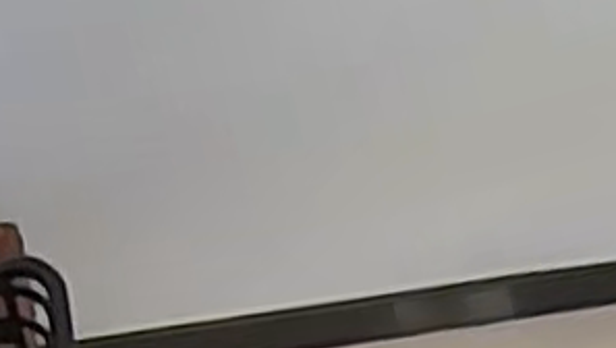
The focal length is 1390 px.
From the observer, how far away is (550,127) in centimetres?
92.1

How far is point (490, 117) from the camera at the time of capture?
902 millimetres

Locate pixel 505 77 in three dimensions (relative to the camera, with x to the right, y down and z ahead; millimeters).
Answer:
(124, -61, 873)

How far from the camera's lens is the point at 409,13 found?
0.795 meters

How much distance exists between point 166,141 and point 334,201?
13.8cm

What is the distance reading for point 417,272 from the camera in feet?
3.362

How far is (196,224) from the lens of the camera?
93.6cm

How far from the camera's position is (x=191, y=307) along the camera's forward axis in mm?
998

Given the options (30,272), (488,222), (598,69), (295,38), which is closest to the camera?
(30,272)

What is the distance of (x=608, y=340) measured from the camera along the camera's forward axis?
1073mm

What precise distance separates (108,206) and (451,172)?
0.230m

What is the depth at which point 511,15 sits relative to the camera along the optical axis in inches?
32.28

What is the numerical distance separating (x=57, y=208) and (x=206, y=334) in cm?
18.5

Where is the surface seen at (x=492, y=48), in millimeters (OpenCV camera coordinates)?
(113, -77, 846)

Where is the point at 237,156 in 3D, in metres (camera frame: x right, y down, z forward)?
(-0.045, -0.011, 0.887)

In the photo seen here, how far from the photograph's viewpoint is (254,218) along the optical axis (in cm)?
93.9

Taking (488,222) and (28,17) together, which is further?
(488,222)

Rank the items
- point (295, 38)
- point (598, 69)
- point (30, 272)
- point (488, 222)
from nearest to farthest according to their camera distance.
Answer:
point (30, 272), point (295, 38), point (598, 69), point (488, 222)

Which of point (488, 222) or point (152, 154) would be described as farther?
point (488, 222)

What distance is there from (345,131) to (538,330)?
0.966ft

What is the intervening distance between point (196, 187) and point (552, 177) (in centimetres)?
25.0

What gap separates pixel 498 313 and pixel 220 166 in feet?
0.988
